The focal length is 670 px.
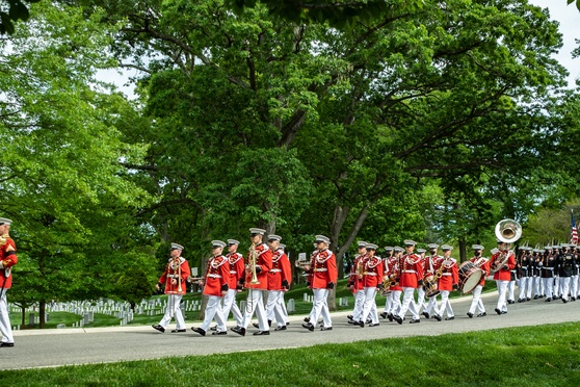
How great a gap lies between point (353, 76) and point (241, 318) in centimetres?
1038

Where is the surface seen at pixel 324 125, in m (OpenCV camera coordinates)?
(1.17, -2.29, 22.65)

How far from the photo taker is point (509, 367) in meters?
10.7

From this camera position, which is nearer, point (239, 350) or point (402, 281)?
point (239, 350)

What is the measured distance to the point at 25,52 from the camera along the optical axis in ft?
54.8

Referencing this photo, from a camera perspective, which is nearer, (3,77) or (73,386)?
(73,386)

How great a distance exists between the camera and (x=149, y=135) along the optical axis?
2731cm

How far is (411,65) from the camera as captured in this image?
21074mm

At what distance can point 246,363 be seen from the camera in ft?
30.4

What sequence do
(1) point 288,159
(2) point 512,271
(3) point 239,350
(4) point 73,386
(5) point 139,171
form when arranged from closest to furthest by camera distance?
(4) point 73,386, (3) point 239,350, (1) point 288,159, (2) point 512,271, (5) point 139,171

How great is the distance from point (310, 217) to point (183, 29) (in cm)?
1064

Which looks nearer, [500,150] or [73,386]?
[73,386]

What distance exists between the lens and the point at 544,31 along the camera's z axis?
21.8 m

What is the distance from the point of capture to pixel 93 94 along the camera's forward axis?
18.3 meters

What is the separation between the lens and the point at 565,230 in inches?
1814

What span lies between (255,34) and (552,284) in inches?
589

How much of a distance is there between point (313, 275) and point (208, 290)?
9.84 ft

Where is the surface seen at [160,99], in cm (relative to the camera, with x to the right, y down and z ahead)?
(-404, -292, 2082)

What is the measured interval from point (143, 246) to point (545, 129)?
53.2 feet

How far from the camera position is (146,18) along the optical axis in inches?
878

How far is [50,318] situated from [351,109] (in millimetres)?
19383

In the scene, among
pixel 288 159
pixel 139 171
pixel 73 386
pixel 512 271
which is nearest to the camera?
pixel 73 386

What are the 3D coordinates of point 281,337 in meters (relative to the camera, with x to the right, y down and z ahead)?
(-0.18, 2.93, 13.45)
